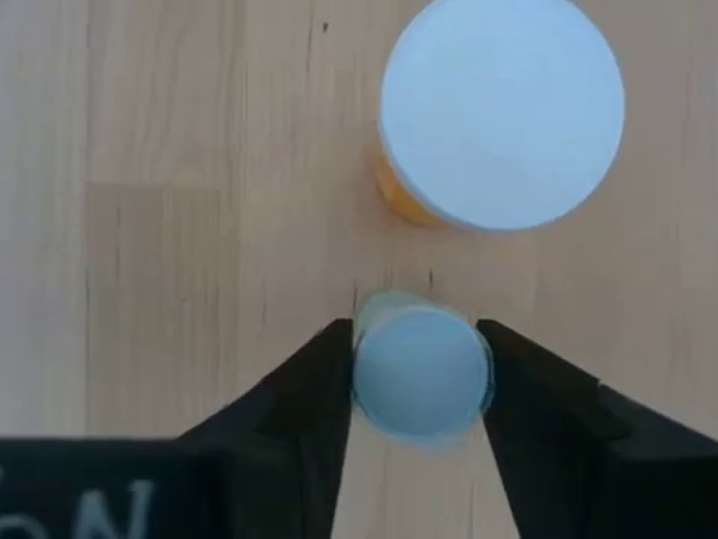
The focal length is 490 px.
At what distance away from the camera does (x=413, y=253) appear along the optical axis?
152 mm

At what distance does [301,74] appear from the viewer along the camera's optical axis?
0.150 metres

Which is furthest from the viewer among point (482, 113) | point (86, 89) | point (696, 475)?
point (86, 89)

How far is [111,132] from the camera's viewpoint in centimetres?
14.9

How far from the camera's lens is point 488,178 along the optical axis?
8.5cm

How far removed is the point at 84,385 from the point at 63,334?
1.7 centimetres

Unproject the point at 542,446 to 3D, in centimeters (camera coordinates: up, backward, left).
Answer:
(-2.8, -7.6, -2.9)

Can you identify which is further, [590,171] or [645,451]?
[590,171]

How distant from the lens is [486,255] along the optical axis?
0.500 ft

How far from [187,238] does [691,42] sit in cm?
17.3

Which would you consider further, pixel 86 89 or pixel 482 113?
pixel 86 89

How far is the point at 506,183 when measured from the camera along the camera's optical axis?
8.5 centimetres

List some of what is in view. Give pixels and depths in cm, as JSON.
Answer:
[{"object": "flat white cap", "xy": [504, 111], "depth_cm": 8.5}, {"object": "smooth pale cap", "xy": [419, 372], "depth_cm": 8.9}]

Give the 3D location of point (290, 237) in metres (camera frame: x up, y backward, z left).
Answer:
(0.010, -0.151, 0.021)

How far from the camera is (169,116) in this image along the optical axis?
0.149m

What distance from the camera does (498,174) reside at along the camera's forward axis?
8.5cm

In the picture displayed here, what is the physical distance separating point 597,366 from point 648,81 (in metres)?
0.093

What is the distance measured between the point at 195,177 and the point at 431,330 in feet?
0.317
